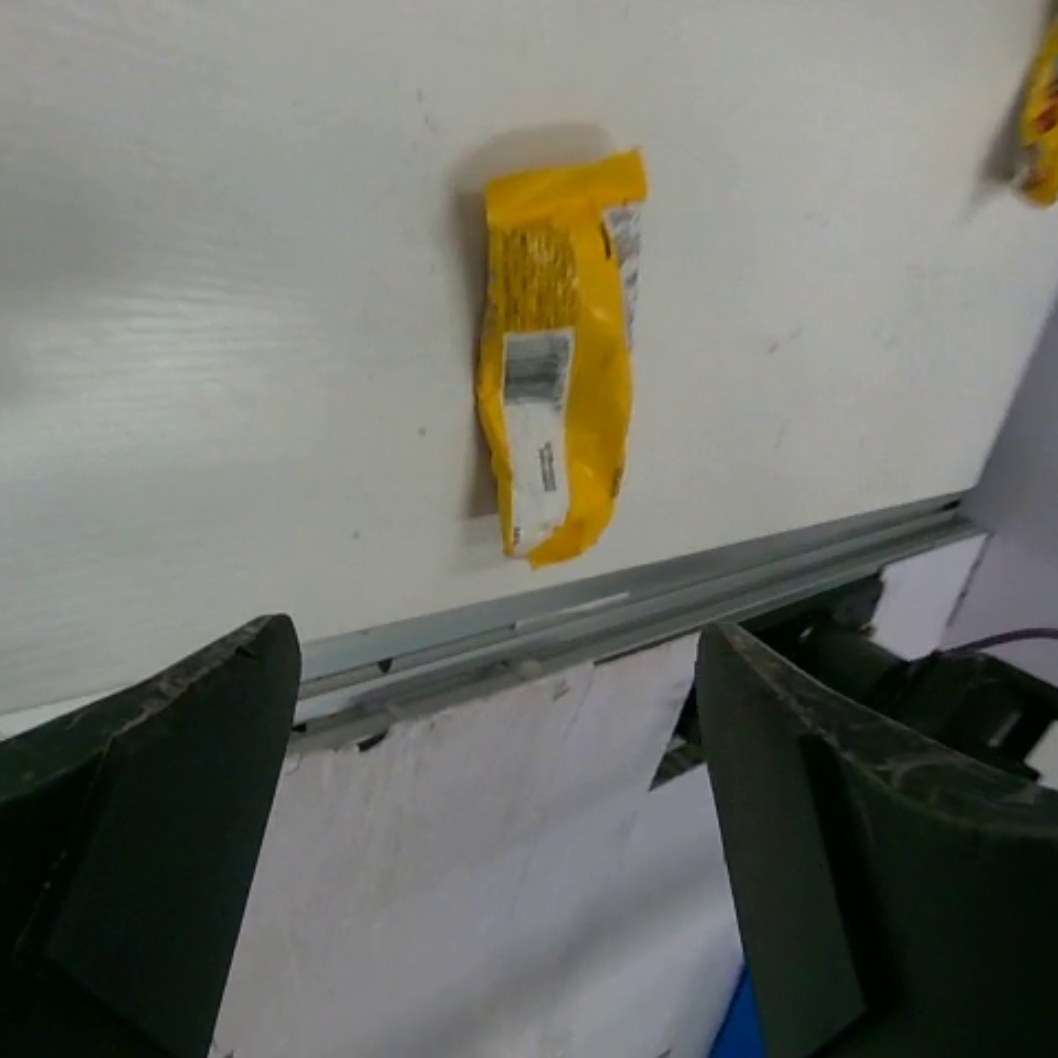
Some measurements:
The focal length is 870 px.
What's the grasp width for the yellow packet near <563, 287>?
4.7 centimetres
